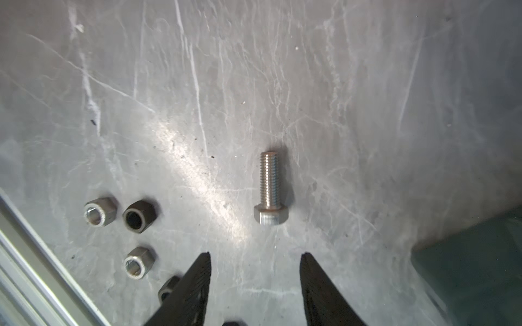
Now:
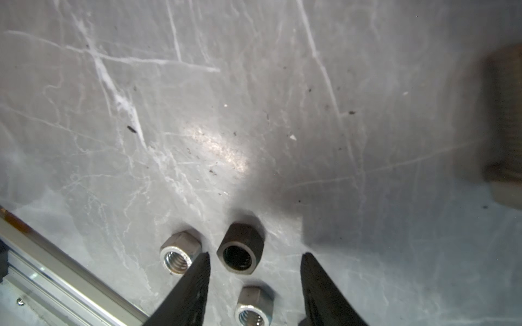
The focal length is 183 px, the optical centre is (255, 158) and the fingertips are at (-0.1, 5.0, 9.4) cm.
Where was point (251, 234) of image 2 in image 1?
[148, 208]
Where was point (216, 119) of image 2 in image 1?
[145, 136]
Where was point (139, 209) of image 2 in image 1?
[80, 174]
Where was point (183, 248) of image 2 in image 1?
[102, 207]
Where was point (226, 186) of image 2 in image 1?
[142, 175]
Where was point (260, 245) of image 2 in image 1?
[151, 216]
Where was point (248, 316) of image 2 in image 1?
[133, 266]
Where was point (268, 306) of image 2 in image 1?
[148, 261]
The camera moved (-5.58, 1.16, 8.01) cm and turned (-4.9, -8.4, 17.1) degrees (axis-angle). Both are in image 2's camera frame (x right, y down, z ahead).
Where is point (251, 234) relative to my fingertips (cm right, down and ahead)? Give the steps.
Same point in image 1: (148, 208)
Lens distortion: small
Without the rotation = (148, 208) rotated by (4.9, 8.4, -17.1) degrees = (198, 212)
Parallax in x = 198 - 251 = -53 px
Pixels from centre = 198 - 255 = -57 px
Depth = (focal length × move right - pixels from centre × move ahead) / parallax = (183 × (-5.58) - (-57) × 8.01) / (-53) = (-1021.14 - (-456.57)) / (-53) = -564.57 / (-53) = 10.7 cm
Right of the camera ≈ -0.2 cm
Down from the camera ≈ 4.1 cm
From the fingertips = (right, down, depth) - fingertips = (-0.2, 4.1, 10.7) - (-0.1, 5.0, 9.4) = (-0.1, -0.9, 1.3) cm
Between the fingers? maybe
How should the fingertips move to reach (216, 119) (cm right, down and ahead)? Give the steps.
Same point in image 1: (145, 136)
Lens distortion: small
Without the rotation = (145, 136) rotated by (4.9, 8.4, -17.1) degrees = (174, 150)
Parallax in x = 174 - 216 = -42 px
Pixels from centre = 174 - 255 = -81 px
Depth = (focal length × move right - pixels from centre × move ahead) / parallax = (183 × (-5.58) - (-81) × 8.01) / (-42) = (-1021.14 - (-648.81)) / (-42) = -372.33 / (-42) = 8.9 cm
Right of the camera ≈ -1.9 cm
Down from the camera ≈ -1.7 cm
From the fingertips = (right, down, depth) - fingertips = (-1.9, -1.7, 8.9) - (-0.1, 5.0, 9.4) = (-1.8, -6.7, -0.5) cm
Between the fingers? no
